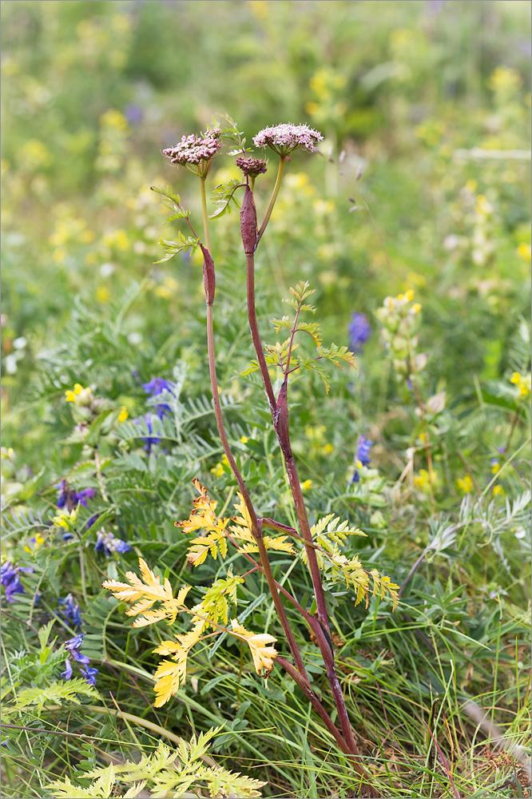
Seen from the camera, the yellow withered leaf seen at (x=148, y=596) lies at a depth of sixty-seven centimetres.
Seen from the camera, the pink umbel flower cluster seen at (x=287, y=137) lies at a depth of sixty-three centimetres.
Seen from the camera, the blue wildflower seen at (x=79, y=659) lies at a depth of seventy-seven centimetres.
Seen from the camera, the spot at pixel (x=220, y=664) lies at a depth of eighty centimetres.
